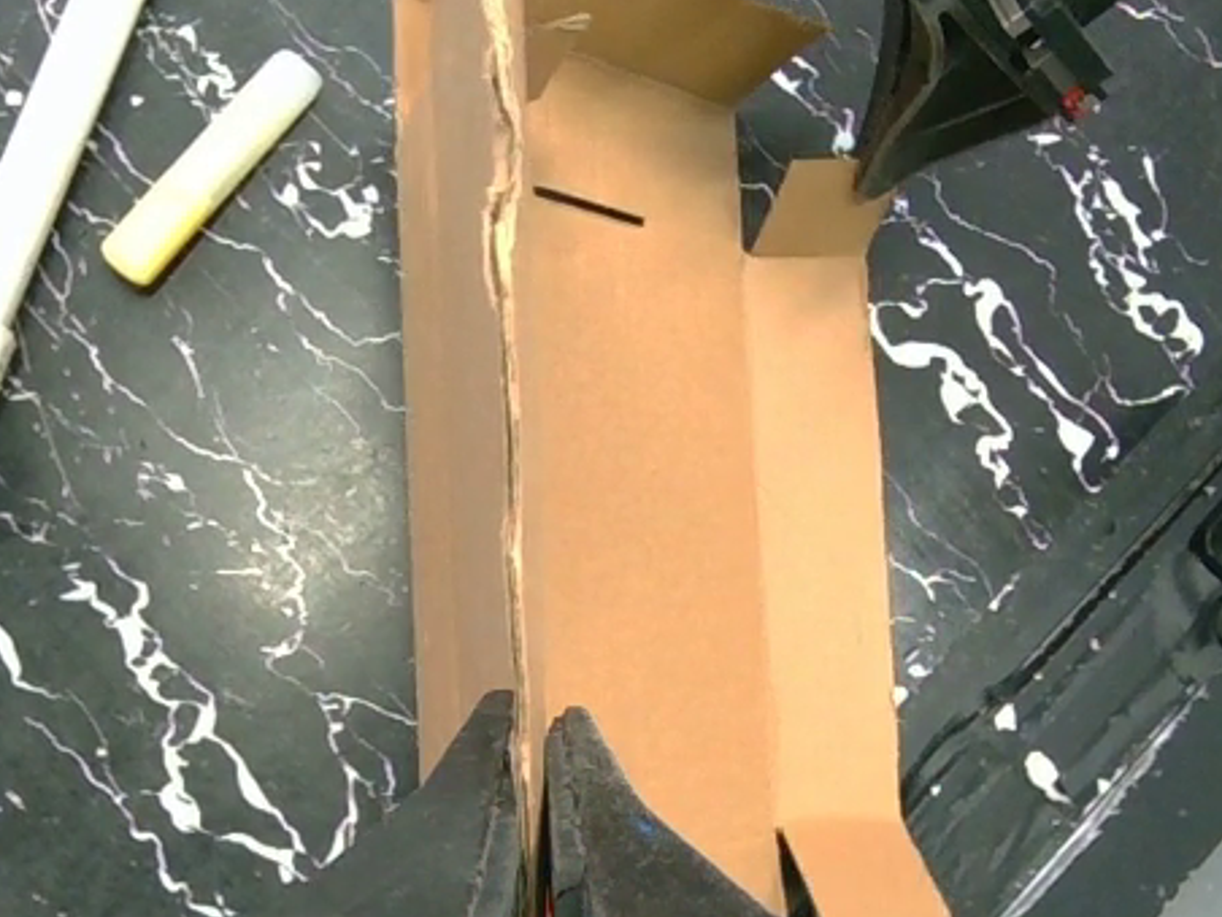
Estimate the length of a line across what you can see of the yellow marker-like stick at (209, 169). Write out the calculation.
Real size ≈ 12.0 cm
Edge pixels: (118, 272), (305, 62)
Size in pixels = sqrt((305 - 118)^2 + (272 - 62)^2) = 281 px
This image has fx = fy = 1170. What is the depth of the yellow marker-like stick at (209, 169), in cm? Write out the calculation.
Distance = focal length * real size / size in pixels = 1170 * 12.0 / 281 = 50.0 cm
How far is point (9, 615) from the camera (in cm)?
46.4
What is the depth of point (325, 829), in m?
0.477
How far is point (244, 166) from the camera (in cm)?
48.5
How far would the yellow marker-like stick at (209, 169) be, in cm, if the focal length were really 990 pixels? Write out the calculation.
Distance = focal length * real size / size in pixels = 990 * 12.0 / 281 = 42.3 cm
